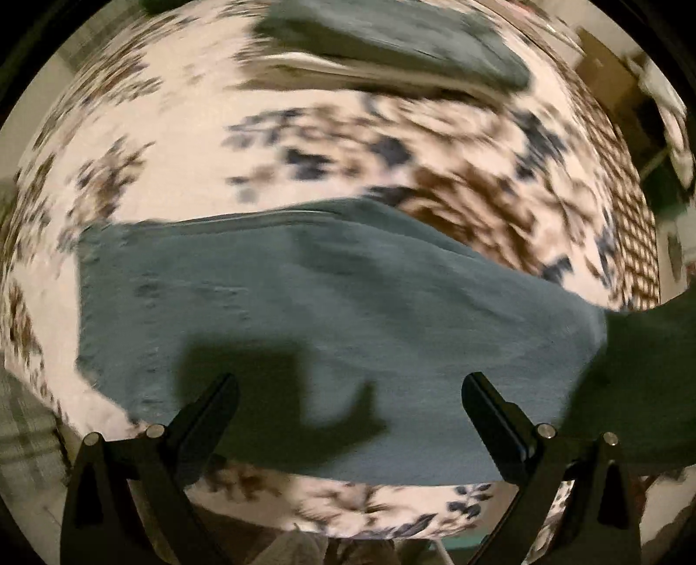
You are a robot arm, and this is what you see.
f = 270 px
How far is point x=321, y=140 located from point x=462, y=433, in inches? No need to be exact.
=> 11
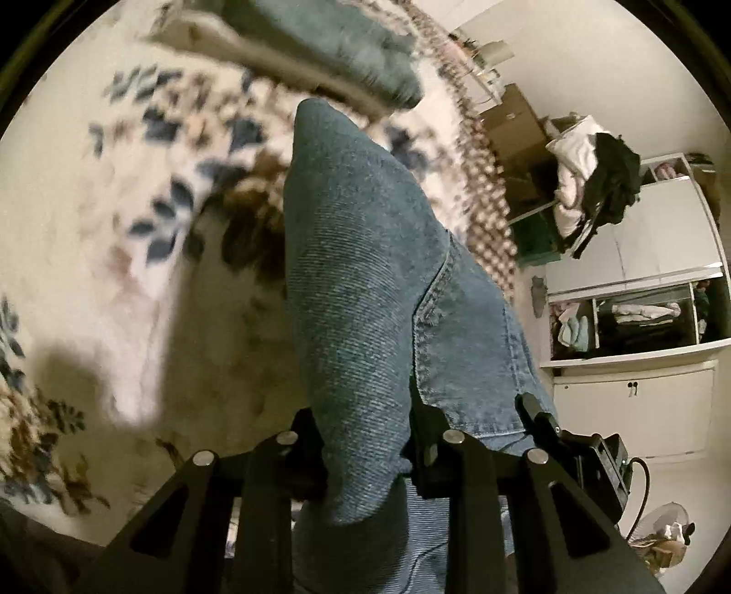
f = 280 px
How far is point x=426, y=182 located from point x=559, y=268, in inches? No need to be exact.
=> 91
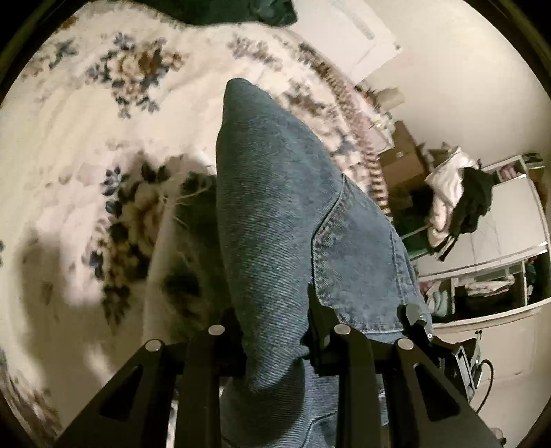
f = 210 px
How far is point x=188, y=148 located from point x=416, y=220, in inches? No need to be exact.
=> 71
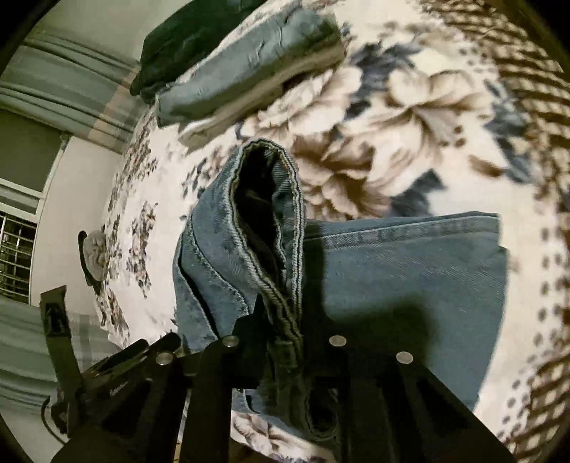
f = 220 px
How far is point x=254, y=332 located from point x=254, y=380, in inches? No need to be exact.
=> 1
